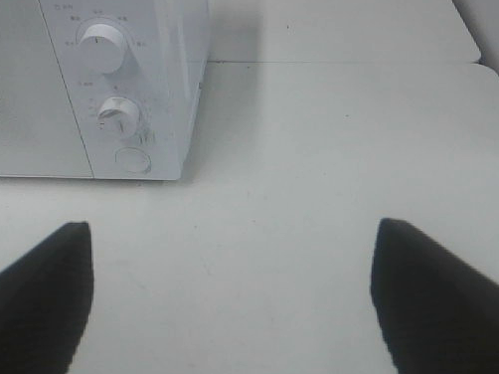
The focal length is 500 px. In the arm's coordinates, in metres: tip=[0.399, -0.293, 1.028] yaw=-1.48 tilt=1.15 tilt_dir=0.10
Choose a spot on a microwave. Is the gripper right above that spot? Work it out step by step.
Microwave: pixel (63, 29)
Spot straight below the gripper: below the picture
Error right in the picture ~ -0.134 m
Error up in the picture ~ 0.283 m
Picture right, in the arm's axes = (cos(yaw), sin(yaw)) = (cos(-1.48), sin(-1.48)) = (0.091, -0.996)
Picture up, in the arm's axes = (-sin(yaw), cos(yaw)) = (0.996, 0.091)
Move = error right * picture right + error up * picture up = -0.134 * (0.091, -0.996) + 0.283 * (0.996, 0.091) = (0.270, 0.159) m
New position = tip + move = (0.399, -0.293) + (0.270, 0.159) = (0.669, -0.134) m
Distance to move = sqrt(0.270**2 + 0.159**2) = 0.313 m
Lined up (within 0.02 m)? 0.313 >= 0.02, so no
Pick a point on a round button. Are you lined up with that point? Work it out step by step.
Round button: pixel (104, 47)
Spot straight below the gripper: below the picture
Error right in the picture ~ -0.098 m
Error up in the picture ~ 0.263 m
Picture right, in the arm's axes = (cos(yaw), sin(yaw)) = (cos(-1.48), sin(-1.48)) = (0.091, -0.996)
Picture up, in the arm's axes = (-sin(yaw), cos(yaw)) = (0.996, 0.091)
Move = error right * picture right + error up * picture up = -0.098 * (0.091, -0.996) + 0.263 * (0.996, 0.091) = (0.253, 0.122) m
New position = tip + move = (0.399, -0.293) + (0.253, 0.122) = (0.652, -0.171) m
Distance to move = sqrt(0.253**2 + 0.122**2) = 0.281 m
Lined up (within 0.02 m)? 0.281 >= 0.02, so no
